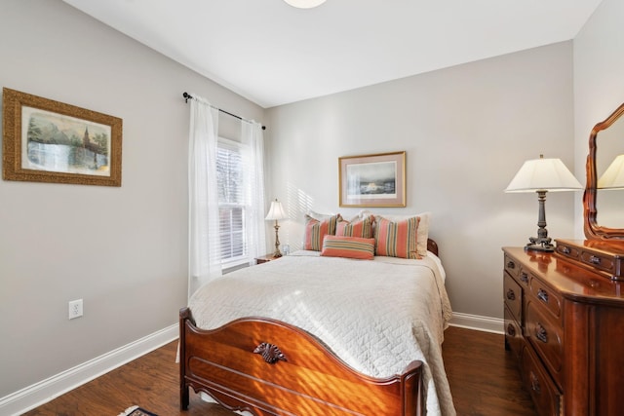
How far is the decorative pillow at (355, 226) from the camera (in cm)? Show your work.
Edges: (336, 224), (373, 227)
Real size: about 35.4 cm
Apparent size = sqrt((373 - 336)^2 + (227 - 224)^2) = 37 px
Focal length: about 270 px
Distance = focal length * real size / apparent size = 270 * 35.4 / 37 = 258.3 cm
